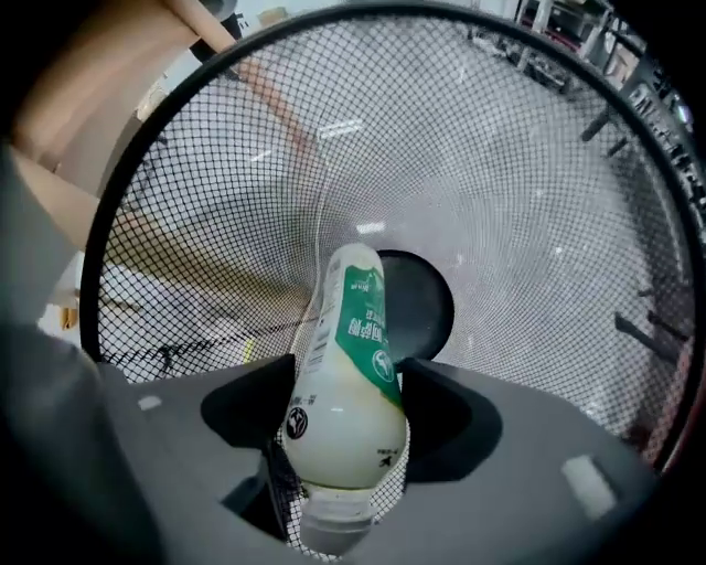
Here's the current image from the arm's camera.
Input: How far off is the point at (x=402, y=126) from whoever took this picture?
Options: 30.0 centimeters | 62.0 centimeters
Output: 30.0 centimeters
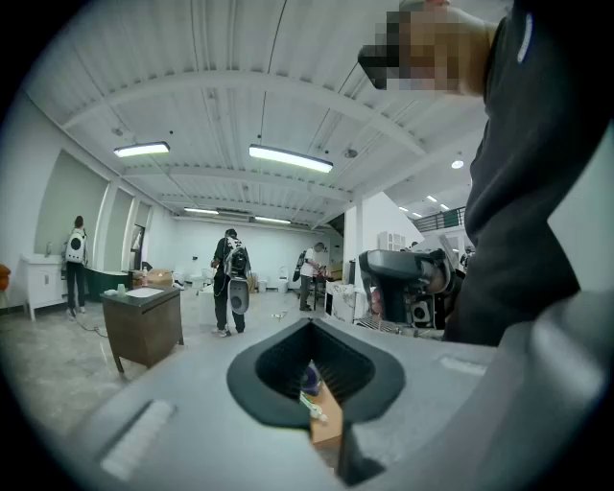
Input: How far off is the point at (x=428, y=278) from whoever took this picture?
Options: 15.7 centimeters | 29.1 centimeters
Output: 15.7 centimeters
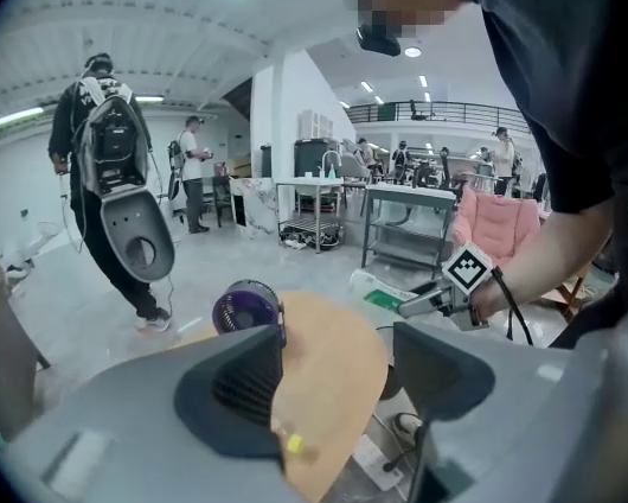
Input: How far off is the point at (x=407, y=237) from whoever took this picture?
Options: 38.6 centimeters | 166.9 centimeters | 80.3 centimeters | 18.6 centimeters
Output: 166.9 centimeters
